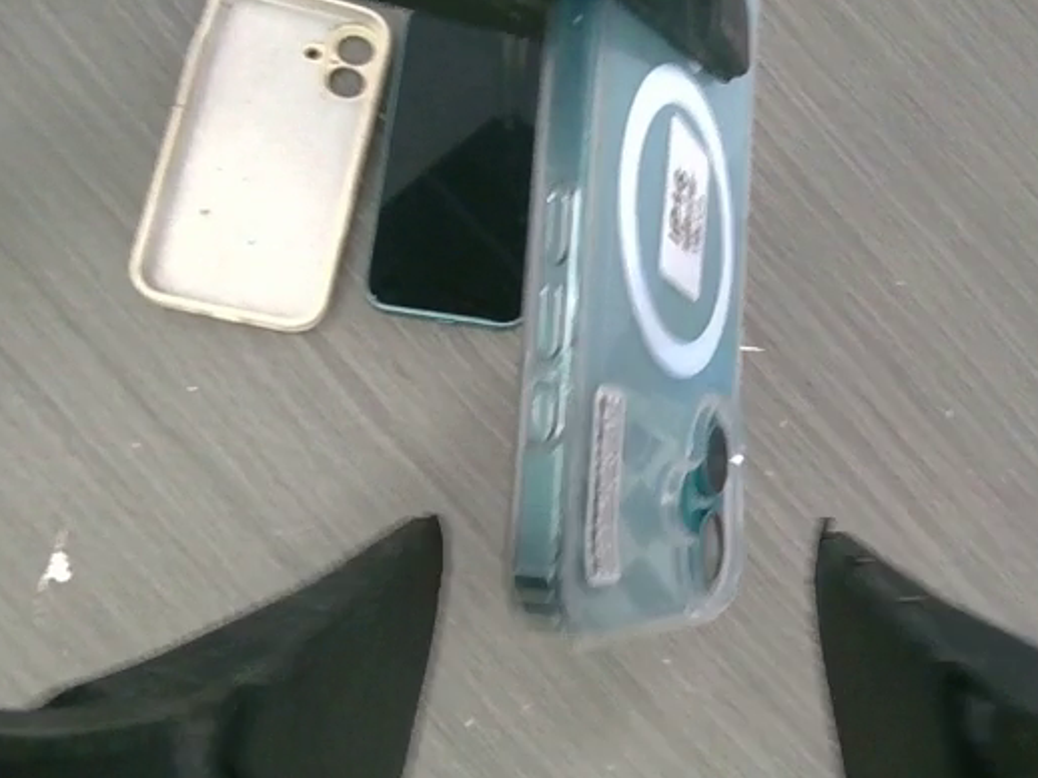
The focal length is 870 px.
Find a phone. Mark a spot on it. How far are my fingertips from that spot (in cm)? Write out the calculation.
Where the fingertips would meet: pixel (622, 544), depth ~ 14.9 cm
Phone: pixel (632, 434), depth ~ 14.2 cm
Forward = object depth - fingertip depth = 14.2 - 14.9 = -0.7 cm
Right of the fingertips ~ 0.2 cm
Down from the fingertips ~ -1.9 cm
Total distance = sqrt(forward**2 + right**2 + down**2) = sqrt((-0.7)**2 + 0.2**2 + (-1.9)**2) = 2.0 cm
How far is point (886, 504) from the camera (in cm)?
41.0
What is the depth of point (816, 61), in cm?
44.7
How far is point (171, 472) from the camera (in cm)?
34.1
